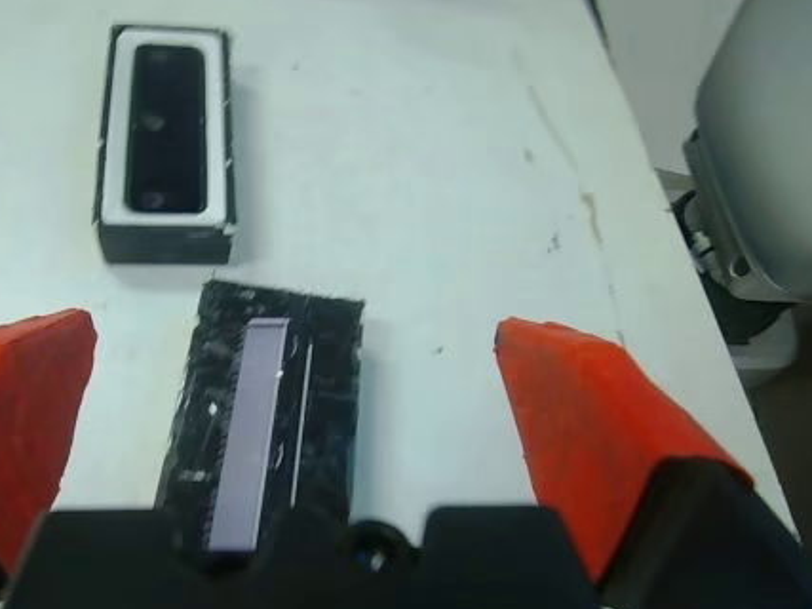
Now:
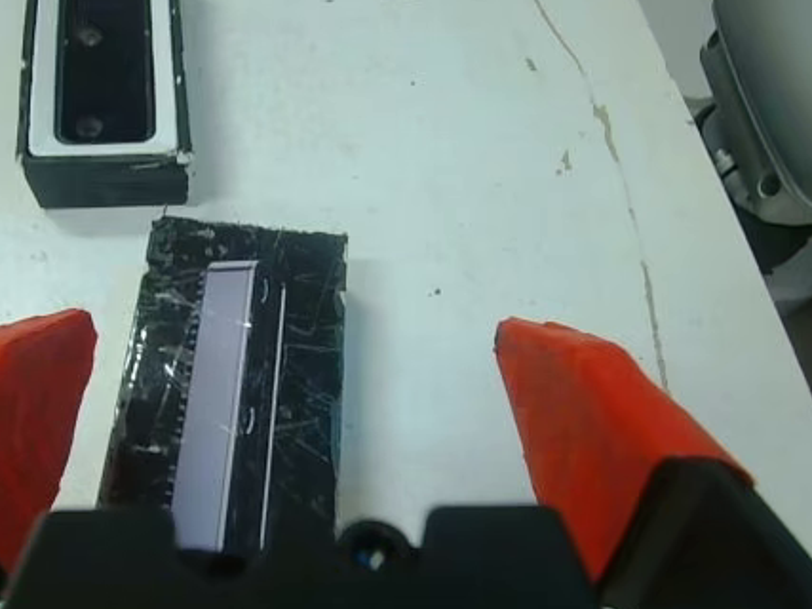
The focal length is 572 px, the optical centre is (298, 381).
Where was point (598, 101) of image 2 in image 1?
[585, 190]
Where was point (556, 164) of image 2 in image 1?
[546, 243]
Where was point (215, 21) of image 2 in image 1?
[257, 108]
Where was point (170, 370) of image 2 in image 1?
[213, 409]
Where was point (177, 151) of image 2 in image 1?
[225, 223]
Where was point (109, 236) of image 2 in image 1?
[162, 291]
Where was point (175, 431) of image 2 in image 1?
[217, 461]
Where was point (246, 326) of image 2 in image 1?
[278, 374]
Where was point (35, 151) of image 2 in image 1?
[106, 218]
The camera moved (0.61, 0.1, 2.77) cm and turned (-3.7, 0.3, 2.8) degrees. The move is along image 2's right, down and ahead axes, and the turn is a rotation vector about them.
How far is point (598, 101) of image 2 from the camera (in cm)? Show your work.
Match in image 1: (585, 190)
Lens distortion: small
With the camera's turn undone = (585, 190) rotated by (3.7, -0.3, -2.8) degrees = (578, 134)
Shift in y = 134 - 101 = 33 px
Pixels from centre = 134 - 381 = -247 px
Depth = (focal length * move down - pixels from centre * move ahead) / shift = (572 * 0.1 - (-247) * 2.77) / 33 = (57.2 - (-684.19)) / 33 = 741.39 / 33 = 22.5 cm
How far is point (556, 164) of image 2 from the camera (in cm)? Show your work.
Match in image 1: (546, 243)
Lens distortion: small
With the camera's turn undone = (546, 243) rotated by (3.7, -0.3, -2.8) degrees = (539, 191)
Shift in y = 191 - 164 = 27 px
Pixels from centre = 191 - 381 = -190 px
Depth = (focal length * move down - pixels from centre * move ahead) / shift = (572 * 0.1 - (-190) * 2.77) / 27 = (57.2 - (-526.3)) / 27 = 583.5 / 27 = 21.6 cm
